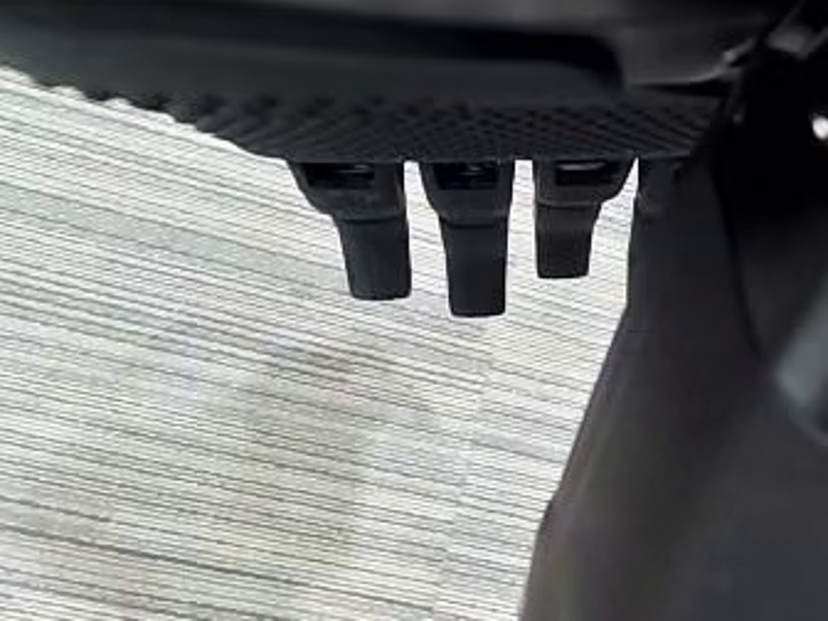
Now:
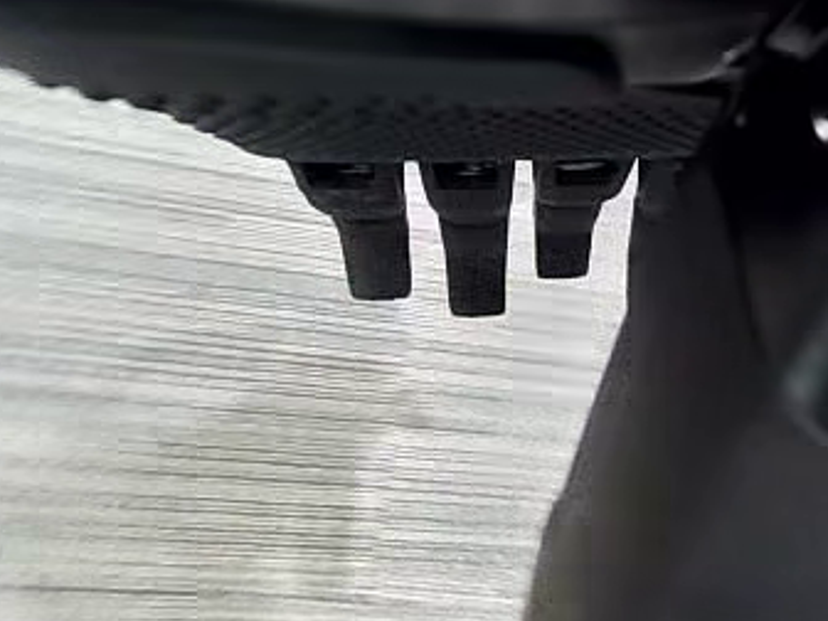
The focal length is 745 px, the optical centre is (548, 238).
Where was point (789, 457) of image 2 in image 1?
on the gripper
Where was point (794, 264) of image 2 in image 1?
on the gripper
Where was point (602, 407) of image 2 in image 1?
on the gripper
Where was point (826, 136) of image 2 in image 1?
on the gripper
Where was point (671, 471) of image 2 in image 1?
on the gripper
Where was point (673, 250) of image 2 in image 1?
on the gripper
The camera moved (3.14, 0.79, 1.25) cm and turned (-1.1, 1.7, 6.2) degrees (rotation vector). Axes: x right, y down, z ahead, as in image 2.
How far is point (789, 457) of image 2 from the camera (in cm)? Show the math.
Same point in image 1: it moves with the camera, so can't triangulate
Estimated depth ≈ 6.1 cm
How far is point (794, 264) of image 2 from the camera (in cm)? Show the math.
Same point in image 1: it moves with the camera, so can't triangulate
Estimated depth ≈ 6.2 cm
